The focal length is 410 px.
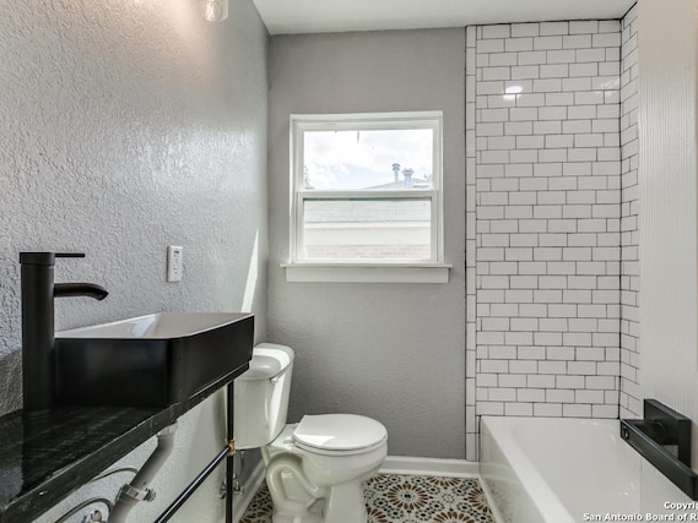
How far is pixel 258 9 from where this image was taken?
2.24 m

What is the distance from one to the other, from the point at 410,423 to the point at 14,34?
93.1 inches

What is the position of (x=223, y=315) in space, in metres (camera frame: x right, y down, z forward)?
(-0.39, 0.17, 1.25)

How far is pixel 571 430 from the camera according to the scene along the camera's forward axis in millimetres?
2254

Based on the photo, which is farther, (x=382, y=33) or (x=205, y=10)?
(x=382, y=33)

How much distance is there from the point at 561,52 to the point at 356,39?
120cm

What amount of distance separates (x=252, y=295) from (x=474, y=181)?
1.43 metres

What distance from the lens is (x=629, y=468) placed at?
2.07 m

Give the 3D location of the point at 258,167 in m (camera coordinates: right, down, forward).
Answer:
(-0.51, -0.53, 2.29)

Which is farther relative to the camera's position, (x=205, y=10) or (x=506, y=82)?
(x=506, y=82)

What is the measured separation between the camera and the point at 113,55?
107 cm

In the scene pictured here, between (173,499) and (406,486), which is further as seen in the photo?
(406,486)

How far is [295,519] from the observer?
6.08ft

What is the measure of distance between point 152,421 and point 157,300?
62 cm

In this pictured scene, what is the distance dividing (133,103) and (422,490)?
87.4 inches

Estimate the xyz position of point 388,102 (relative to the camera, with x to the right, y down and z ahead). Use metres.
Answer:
(0.24, -0.97, 2.45)

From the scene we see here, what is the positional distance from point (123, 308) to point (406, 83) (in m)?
2.03

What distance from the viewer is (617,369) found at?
2323 millimetres

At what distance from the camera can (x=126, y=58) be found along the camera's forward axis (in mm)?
1122

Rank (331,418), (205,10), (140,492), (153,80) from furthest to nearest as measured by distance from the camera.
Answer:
1. (331,418)
2. (205,10)
3. (153,80)
4. (140,492)

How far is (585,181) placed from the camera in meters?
2.34

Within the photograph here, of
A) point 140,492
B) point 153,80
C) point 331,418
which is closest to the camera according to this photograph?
point 140,492

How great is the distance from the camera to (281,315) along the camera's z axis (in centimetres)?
246
